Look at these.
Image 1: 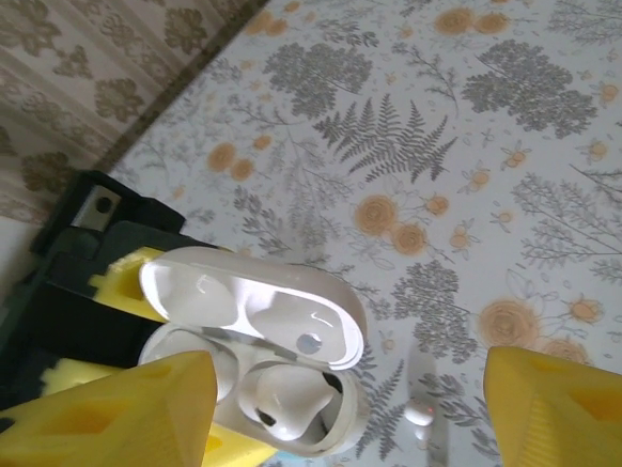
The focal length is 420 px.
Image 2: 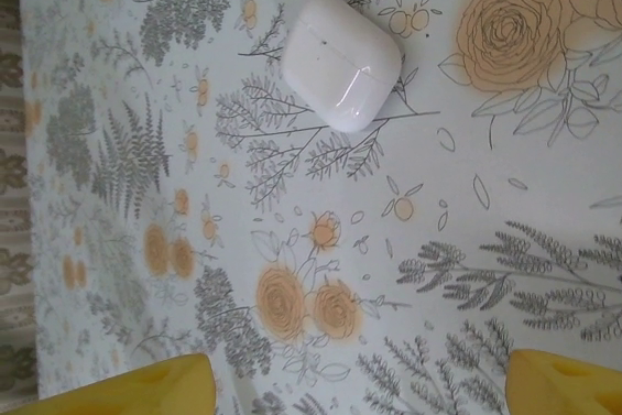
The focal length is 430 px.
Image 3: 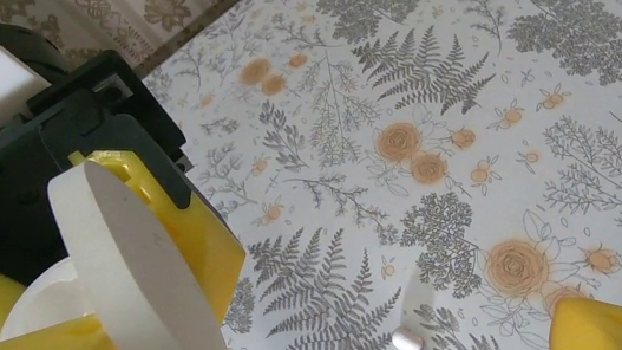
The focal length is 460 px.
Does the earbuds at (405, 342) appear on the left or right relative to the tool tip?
right
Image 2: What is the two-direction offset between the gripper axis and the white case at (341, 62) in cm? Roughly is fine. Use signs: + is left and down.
1, -5
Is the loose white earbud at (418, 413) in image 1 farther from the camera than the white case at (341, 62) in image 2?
Yes.
